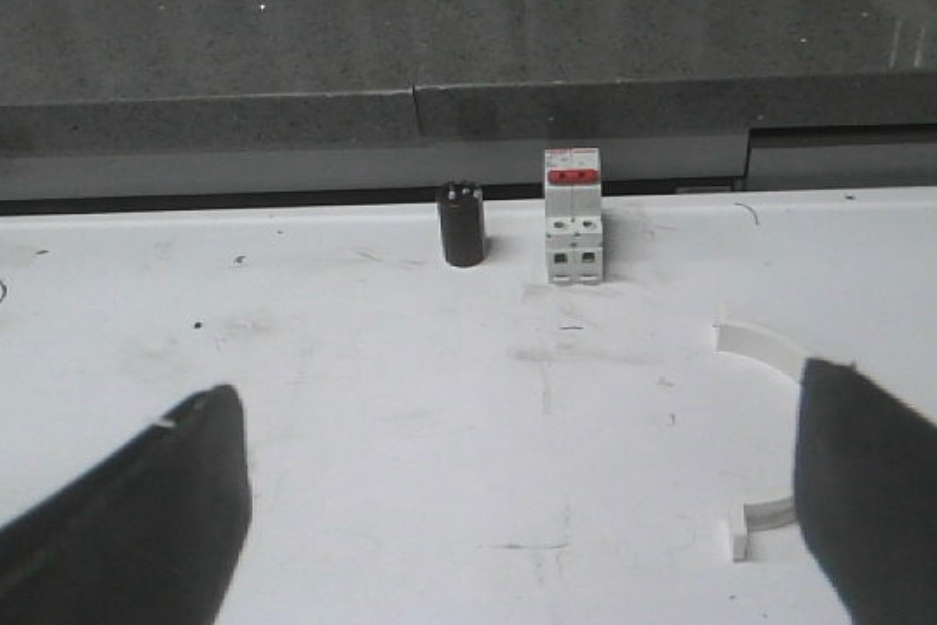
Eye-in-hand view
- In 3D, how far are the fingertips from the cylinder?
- approx. 43 centimetres
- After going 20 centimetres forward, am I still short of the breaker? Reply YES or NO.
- YES
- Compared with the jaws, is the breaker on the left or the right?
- right
